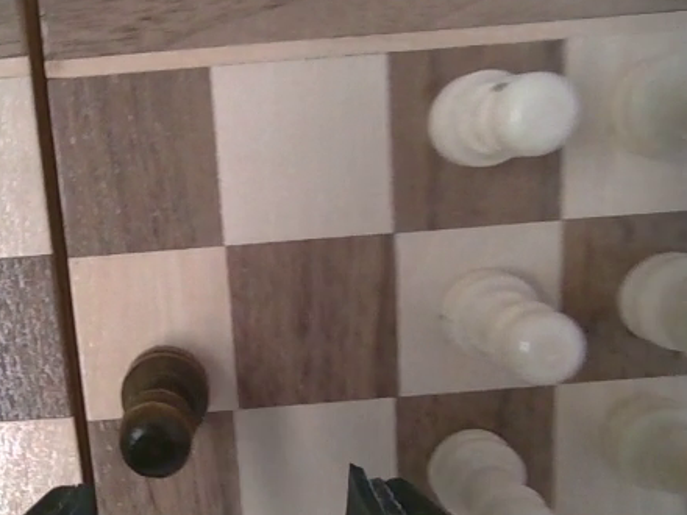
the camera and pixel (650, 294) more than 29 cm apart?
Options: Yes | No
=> No
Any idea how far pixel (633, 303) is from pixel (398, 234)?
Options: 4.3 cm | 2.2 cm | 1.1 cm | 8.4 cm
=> 4.3 cm
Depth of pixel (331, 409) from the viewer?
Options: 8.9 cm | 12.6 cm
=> 12.6 cm
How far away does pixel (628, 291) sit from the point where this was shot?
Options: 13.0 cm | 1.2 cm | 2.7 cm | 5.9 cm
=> 13.0 cm
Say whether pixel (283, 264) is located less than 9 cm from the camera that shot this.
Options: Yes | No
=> No
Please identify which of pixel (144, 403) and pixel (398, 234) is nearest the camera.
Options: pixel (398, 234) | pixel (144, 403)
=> pixel (144, 403)
